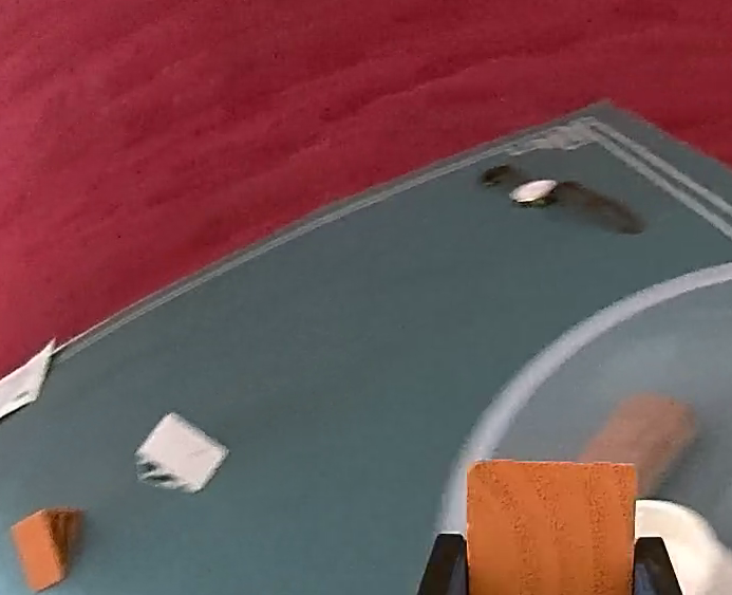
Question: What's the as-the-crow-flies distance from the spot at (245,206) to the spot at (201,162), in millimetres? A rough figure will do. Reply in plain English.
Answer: The distance is about 65mm.

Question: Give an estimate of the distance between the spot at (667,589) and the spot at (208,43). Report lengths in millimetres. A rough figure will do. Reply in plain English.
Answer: It's about 608mm.

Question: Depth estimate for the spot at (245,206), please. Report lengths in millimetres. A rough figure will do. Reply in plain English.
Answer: 645mm, roughly.

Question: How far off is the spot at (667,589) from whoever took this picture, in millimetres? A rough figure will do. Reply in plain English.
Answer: Approximately 86mm.

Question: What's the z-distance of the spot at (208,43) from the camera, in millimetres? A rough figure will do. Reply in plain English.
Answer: Around 582mm.

